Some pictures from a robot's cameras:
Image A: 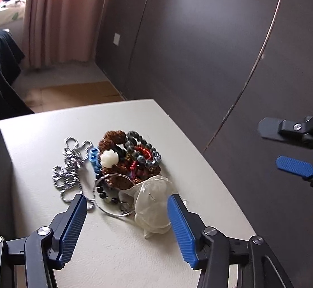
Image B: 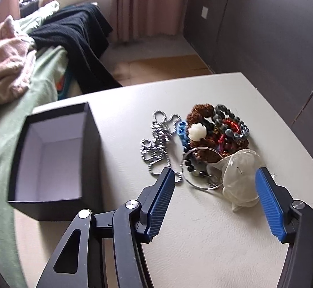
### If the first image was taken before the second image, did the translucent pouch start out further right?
no

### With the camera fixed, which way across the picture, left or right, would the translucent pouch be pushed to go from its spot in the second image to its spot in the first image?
left

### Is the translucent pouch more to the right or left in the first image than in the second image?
left

